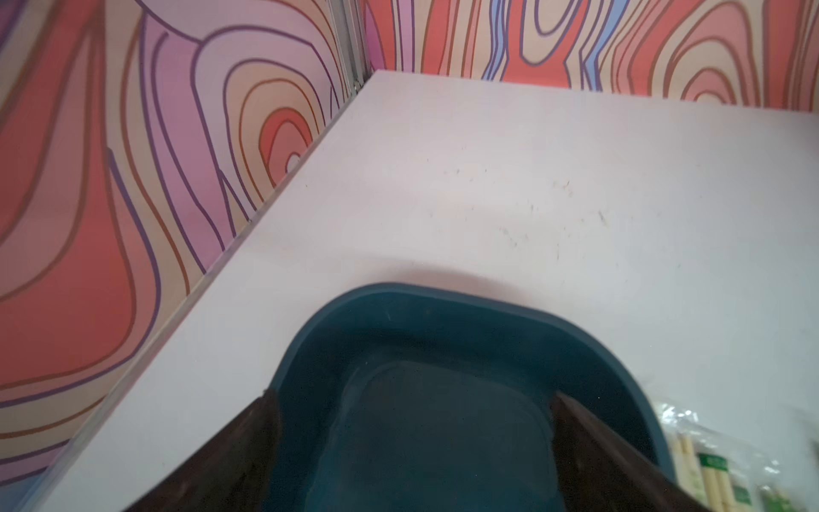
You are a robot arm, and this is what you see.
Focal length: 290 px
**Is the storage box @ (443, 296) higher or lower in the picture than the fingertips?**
Higher.

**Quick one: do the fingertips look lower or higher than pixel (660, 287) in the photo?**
Lower.

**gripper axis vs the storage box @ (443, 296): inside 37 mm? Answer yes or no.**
Yes.

